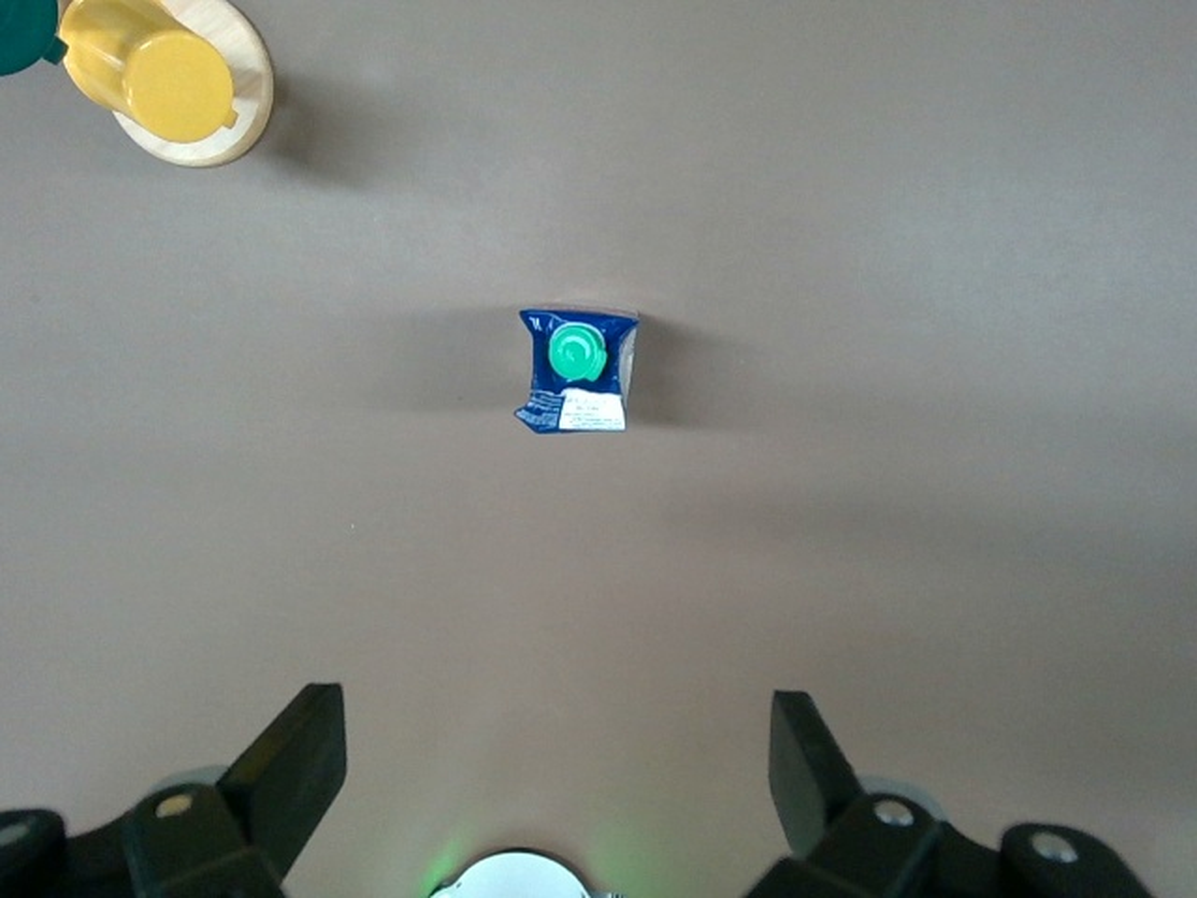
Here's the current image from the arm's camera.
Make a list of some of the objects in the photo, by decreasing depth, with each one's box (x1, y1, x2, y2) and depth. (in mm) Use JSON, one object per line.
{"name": "round wooden plate", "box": [114, 0, 273, 168], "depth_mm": 547}
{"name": "yellow plastic cup", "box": [60, 0, 236, 144], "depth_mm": 424}
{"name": "blue snack packet", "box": [514, 309, 638, 434], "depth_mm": 417}

